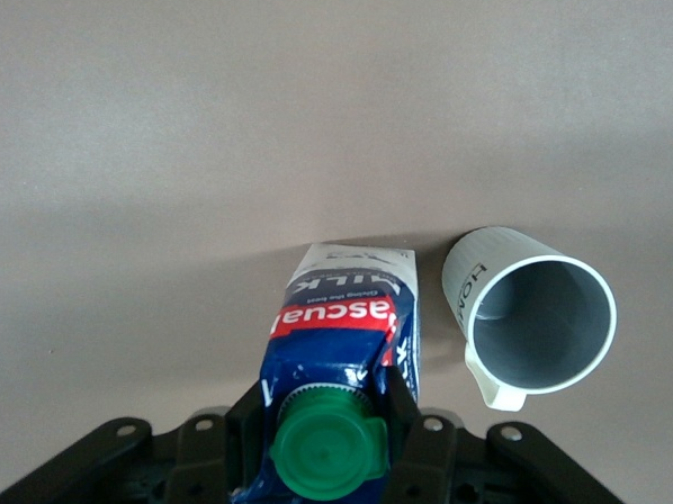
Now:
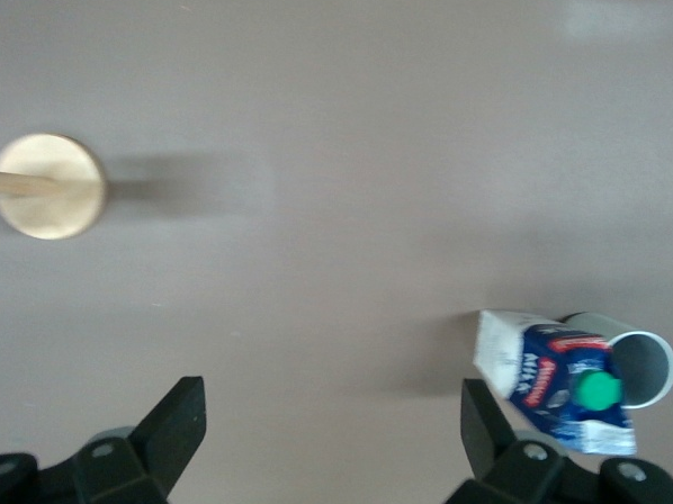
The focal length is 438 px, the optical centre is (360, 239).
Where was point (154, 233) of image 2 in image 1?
out of view
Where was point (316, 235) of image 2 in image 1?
[13, 134]
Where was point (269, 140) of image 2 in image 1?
out of view
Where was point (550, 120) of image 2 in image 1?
out of view
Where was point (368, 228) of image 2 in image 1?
[98, 114]
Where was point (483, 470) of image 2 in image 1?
on the gripper
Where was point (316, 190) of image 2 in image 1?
out of view
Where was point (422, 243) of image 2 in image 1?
[194, 132]
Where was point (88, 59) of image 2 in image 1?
out of view
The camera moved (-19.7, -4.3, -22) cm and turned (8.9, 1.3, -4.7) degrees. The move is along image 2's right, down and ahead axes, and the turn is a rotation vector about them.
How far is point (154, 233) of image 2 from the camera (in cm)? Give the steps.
In image 1: out of view, so can't triangulate
Depth ≈ 53.1 cm
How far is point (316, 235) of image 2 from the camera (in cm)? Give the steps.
In image 1: (13, 134)
Lens distortion: small
With the camera's turn undone = (13, 134) rotated by (-8.9, -1.3, 4.7) degrees = (14, 175)
Parallax in x = 14 - 316 = -302 px
Pixels from centre = 14 - 360 = -346 px
Depth = (focal length × move right - pixels from centre × move ahead) / parallax = (438 × (-19.7) - (-346) × (-22)) / (-302) = (-8628.6 - 7612) / (-302) = -16240.6 / (-302) = 53.8 cm
